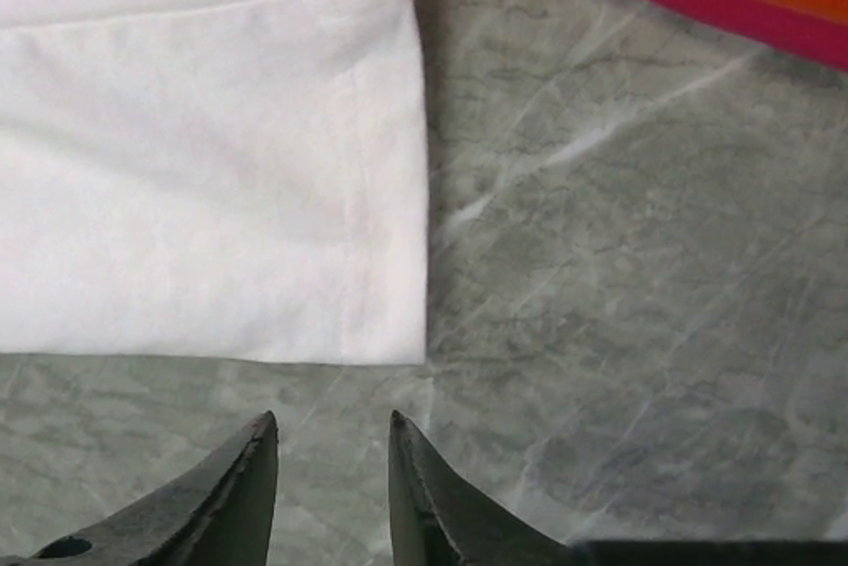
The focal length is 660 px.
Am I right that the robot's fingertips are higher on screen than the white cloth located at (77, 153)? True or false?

False.

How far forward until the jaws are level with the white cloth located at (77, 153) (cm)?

About 9.6 cm.

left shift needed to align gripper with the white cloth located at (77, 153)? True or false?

True.

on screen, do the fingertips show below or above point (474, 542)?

Above.

